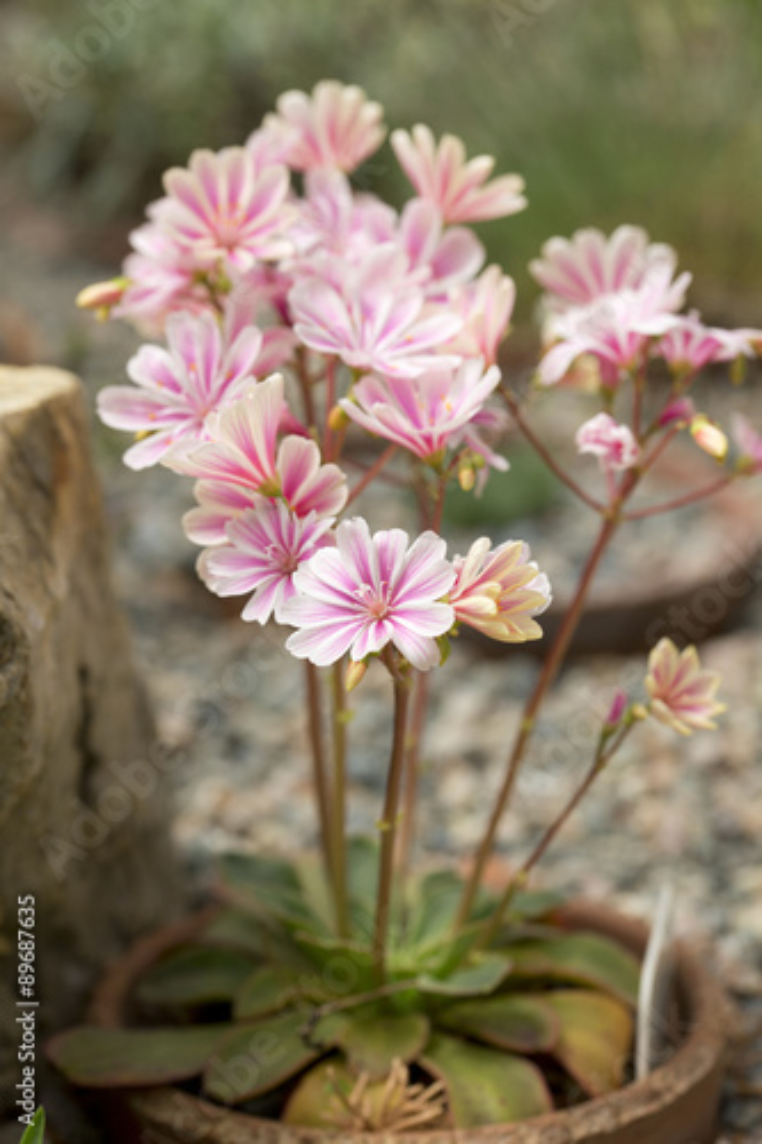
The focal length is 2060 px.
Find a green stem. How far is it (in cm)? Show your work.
Location: (534, 710)
Endpoints: (456, 925), (635, 477)
Size in the image = √((635 − 456)² + (925 − 477)²) = 482 px
Real size ≈ 9.7 cm
Distance from the camera = focal length × real size / size in the image = 2060 × 9.7 / 482 = 41.5 cm
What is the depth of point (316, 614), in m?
0.334
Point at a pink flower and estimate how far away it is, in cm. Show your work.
Location: (255, 465)
Endpoints: (170, 467), (335, 465)
Size in the image = √((335 − 170)² + (467 − 465)²) = 165 px
Real size ≈ 2.8 cm
Distance from the camera = focal length × real size / size in the image = 2060 × 2.8 / 165 = 35.0 cm
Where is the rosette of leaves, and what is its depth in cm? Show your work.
Location: (369, 1014)
Endpoints: (49, 1046), (635, 1001)
Size in the image = √((635 − 49)² + (1046 − 1001)²) = 588 px
Real size ≈ 11.9 cm
Distance from the camera = focal length × real size / size in the image = 2060 × 11.9 / 588 = 41.7 cm
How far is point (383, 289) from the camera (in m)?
0.371
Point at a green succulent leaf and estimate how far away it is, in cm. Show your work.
Location: (136, 1053)
Endpoints: (53, 1060), (229, 1035)
Size in the image = √((229 − 53)² + (1060 − 1035)²) = 178 px
Real size ≈ 3.5 cm
Distance from the camera = focal length × real size / size in the image = 2060 × 3.5 / 178 = 40.5 cm
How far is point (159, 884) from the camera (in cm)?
47.8
